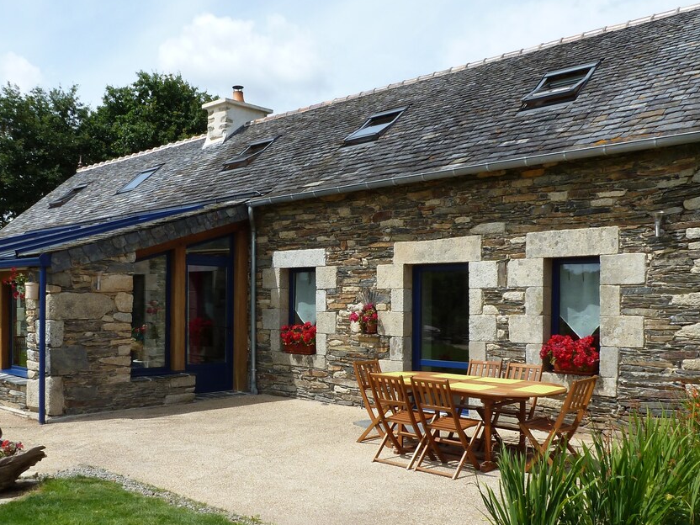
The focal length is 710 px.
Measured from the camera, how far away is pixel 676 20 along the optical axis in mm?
10364

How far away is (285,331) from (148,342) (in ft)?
6.58

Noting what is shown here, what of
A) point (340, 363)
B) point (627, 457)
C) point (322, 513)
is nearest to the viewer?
point (627, 457)

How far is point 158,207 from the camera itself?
511 inches

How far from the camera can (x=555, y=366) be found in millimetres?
7885

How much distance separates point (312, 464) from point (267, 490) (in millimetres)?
946

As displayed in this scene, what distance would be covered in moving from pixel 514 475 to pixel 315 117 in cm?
1127

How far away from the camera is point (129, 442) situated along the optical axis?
7125mm

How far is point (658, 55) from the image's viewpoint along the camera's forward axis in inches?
374

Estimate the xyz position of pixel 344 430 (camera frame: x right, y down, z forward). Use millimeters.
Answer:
(-64, 1910, 8009)

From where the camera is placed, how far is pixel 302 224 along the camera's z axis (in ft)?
34.2

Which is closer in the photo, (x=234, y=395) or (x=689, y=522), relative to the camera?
(x=689, y=522)

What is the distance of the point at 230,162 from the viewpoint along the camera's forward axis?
1378cm

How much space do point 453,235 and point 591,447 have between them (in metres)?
3.07

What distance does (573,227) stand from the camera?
799 centimetres

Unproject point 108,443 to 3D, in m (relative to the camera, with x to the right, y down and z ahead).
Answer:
(-2.49, 1.87, 7.08)

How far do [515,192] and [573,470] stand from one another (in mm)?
5159

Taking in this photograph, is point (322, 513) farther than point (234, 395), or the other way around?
point (234, 395)

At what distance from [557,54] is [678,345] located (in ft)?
18.5

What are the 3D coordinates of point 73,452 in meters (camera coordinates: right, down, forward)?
(-2.69, 1.85, 6.67)

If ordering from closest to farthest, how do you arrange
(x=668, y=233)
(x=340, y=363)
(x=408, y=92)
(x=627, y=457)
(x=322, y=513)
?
(x=627, y=457), (x=322, y=513), (x=668, y=233), (x=340, y=363), (x=408, y=92)

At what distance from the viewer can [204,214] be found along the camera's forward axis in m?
10.2
